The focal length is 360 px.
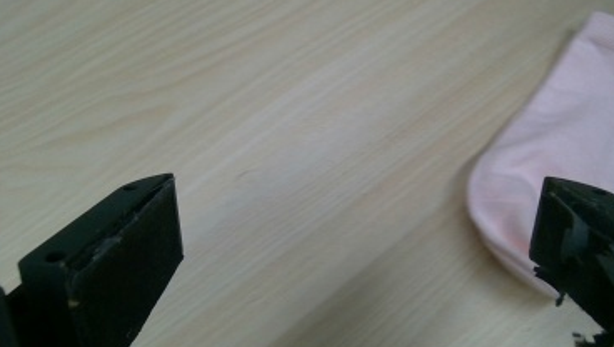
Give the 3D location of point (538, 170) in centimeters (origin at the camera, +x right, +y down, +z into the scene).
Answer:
(11.2, -0.1, 17.0)

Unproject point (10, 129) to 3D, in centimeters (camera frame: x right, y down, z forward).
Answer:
(-15.9, -2.4, 19.9)

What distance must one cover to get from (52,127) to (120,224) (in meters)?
0.17

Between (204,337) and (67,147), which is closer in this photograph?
(204,337)

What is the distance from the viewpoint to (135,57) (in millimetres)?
218

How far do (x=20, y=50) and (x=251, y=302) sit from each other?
208 mm

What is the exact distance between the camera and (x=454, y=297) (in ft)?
0.51

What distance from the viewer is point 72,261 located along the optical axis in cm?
5.9

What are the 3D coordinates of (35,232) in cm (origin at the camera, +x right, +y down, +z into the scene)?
(-12.8, 2.8, 17.5)

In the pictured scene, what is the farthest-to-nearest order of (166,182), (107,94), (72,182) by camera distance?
(107,94), (72,182), (166,182)

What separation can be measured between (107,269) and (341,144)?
0.14 m

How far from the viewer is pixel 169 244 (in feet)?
0.29

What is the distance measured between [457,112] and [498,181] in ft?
0.15

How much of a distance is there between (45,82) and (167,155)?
92 mm

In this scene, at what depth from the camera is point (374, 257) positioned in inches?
6.46

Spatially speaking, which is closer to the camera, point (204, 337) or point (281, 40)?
point (204, 337)

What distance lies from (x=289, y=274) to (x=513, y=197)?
0.355 feet

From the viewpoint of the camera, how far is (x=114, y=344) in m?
0.07

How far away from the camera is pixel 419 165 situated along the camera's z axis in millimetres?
183

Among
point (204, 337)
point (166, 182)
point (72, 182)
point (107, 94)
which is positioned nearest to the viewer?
point (166, 182)

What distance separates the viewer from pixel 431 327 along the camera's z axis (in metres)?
0.15

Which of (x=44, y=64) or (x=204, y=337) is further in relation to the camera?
(x=44, y=64)

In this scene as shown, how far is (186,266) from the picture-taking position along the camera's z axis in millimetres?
165
